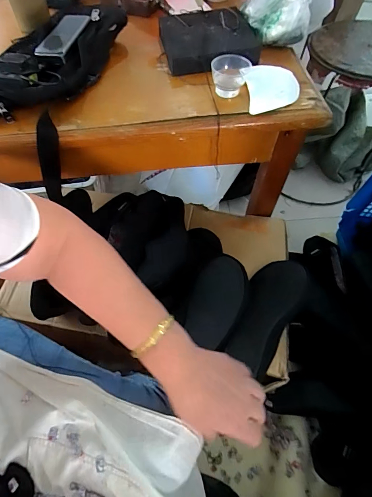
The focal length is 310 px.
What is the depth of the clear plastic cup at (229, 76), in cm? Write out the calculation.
Endpoints: (230, 54), (230, 99)
Physical span: about 6.8 cm
Span in the image = 99 - 54 = 45 px
Depth = focal length * physical span / span in the image = 310 * 6.8 / 45 = 46.8 cm
